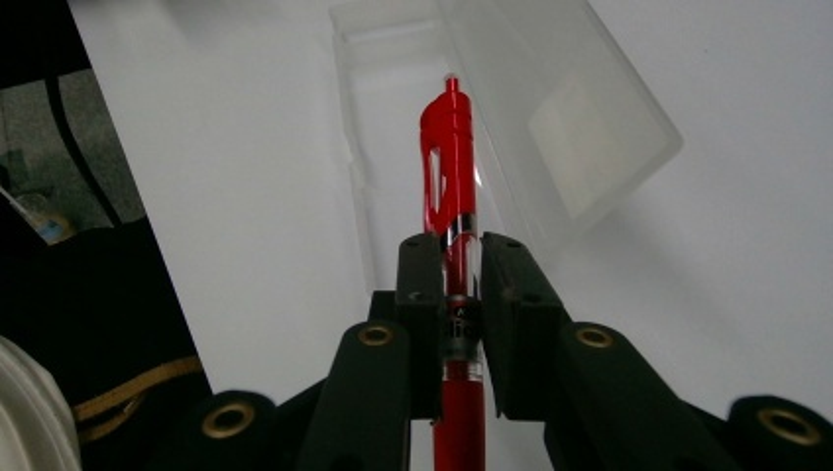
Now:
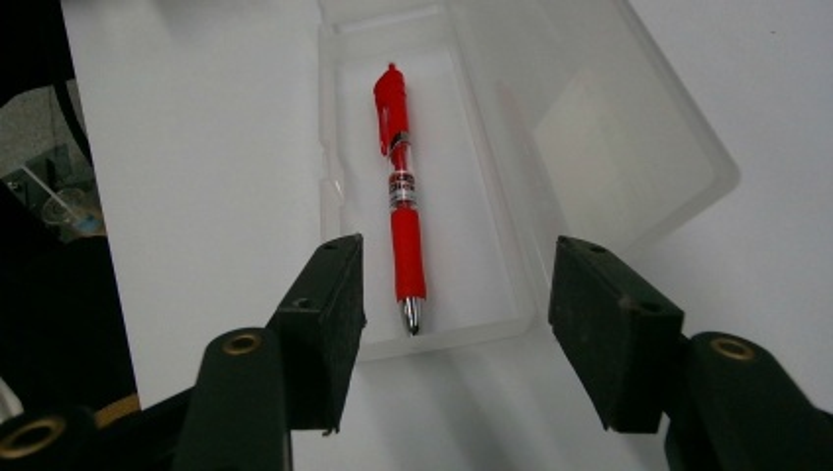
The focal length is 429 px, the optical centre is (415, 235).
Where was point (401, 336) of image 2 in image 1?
hidden
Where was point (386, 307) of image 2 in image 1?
hidden
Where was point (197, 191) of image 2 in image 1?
[229, 178]
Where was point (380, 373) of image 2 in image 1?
hidden
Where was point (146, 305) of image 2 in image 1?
[193, 275]
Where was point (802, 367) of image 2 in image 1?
[733, 301]
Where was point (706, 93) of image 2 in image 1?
[658, 97]
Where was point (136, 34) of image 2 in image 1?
[151, 38]
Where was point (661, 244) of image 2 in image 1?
[628, 214]
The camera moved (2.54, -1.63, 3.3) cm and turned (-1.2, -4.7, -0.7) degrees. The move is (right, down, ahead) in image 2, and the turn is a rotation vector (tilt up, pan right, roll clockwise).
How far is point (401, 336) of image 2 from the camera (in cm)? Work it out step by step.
Same point in image 1: hidden, so can't triangulate
Estimated depth ≈ 16.1 cm
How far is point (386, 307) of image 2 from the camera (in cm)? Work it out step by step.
Same point in image 1: hidden, so can't triangulate
Estimated depth ≈ 16.8 cm
